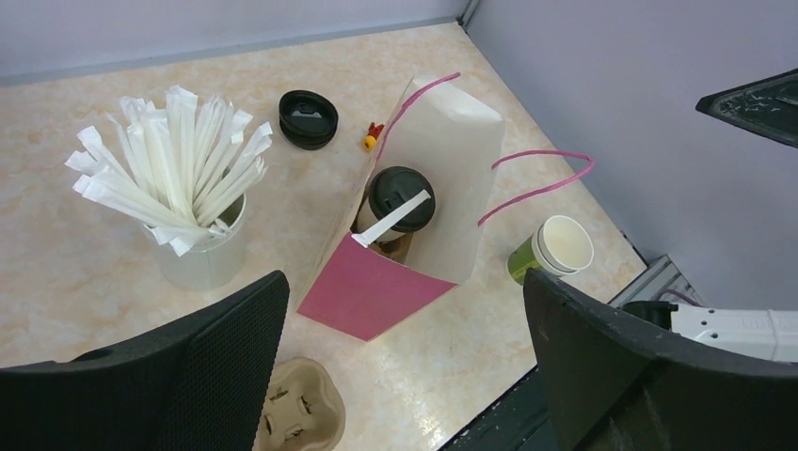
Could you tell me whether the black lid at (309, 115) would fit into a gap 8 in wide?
yes
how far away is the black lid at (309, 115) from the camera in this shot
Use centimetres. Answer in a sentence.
The black lid at (309, 115) has a depth from the camera of 65.3 cm.
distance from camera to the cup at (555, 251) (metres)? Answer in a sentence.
In camera coordinates, the cup at (555, 251) has a depth of 0.585 m.
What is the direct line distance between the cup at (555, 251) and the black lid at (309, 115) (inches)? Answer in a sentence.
A straight line from the cup at (555, 251) to the black lid at (309, 115) would be 17.1 in long.
